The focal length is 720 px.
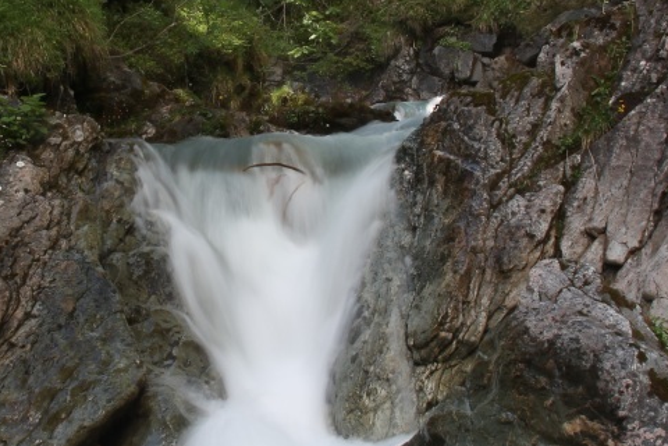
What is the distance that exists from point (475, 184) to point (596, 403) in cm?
296

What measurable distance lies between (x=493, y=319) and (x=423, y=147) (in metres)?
2.22

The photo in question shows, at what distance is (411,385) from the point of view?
723cm

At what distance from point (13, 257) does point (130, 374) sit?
1.59m

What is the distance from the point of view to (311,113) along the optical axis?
13630 mm

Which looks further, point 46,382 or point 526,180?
point 526,180

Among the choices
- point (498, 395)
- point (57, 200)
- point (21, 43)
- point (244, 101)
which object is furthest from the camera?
point (244, 101)

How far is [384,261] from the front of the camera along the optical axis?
8231mm

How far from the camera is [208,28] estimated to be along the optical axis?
13.4 metres

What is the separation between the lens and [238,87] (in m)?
14.1

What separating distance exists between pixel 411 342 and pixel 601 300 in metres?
1.94

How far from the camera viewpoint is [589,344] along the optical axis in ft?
17.9

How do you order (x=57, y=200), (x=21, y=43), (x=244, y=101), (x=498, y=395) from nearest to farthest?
(x=498, y=395)
(x=57, y=200)
(x=21, y=43)
(x=244, y=101)

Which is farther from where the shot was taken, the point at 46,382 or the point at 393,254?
the point at 393,254

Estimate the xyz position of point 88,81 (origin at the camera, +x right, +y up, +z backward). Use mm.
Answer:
(-3622, 2090, -10083)

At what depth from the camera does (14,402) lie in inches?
233

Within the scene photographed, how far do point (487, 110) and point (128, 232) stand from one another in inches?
164

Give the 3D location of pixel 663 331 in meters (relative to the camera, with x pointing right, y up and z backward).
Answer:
(2.56, -0.83, -6.56)

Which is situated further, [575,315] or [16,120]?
[16,120]

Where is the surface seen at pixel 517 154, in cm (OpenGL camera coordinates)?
(180, 73, -787)

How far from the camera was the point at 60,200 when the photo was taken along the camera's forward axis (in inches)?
284

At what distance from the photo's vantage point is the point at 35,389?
603cm

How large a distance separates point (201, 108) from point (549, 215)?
559 cm
